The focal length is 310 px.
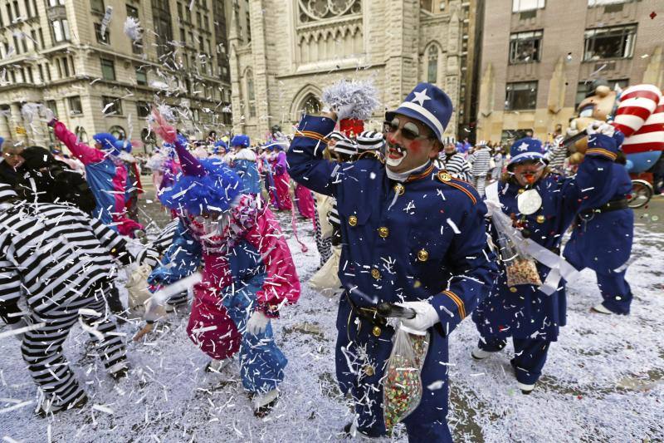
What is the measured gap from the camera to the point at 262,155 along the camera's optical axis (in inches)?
428

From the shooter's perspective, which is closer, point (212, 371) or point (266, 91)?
point (212, 371)

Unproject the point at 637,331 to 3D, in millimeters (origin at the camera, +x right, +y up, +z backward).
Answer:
(3684, -1320, -3689)

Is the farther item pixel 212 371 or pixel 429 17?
pixel 429 17

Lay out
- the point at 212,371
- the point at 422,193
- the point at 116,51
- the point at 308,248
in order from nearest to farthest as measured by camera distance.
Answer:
the point at 422,193, the point at 212,371, the point at 308,248, the point at 116,51

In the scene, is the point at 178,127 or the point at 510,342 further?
the point at 510,342

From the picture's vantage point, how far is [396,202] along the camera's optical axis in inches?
67.1

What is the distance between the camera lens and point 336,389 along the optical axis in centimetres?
295

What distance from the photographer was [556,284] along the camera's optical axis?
2.63m

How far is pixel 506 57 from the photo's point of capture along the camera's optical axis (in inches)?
872

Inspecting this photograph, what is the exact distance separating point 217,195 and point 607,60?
2831 centimetres

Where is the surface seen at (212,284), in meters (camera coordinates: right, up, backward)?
(-1.03, -0.54, -2.64)

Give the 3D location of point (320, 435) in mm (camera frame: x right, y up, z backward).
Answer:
(-90, -1719, -2469)

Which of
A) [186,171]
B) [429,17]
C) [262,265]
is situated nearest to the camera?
[186,171]

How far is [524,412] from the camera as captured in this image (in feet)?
8.59

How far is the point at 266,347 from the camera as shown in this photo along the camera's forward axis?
2557 millimetres

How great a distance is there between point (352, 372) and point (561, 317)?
213 cm

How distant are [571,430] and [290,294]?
248cm

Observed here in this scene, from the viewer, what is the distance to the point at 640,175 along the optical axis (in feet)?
11.7

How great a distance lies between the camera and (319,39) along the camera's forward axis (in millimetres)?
26688

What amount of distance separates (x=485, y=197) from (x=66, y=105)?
32.3 metres

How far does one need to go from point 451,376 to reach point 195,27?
1734 centimetres

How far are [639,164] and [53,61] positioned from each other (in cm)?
3172
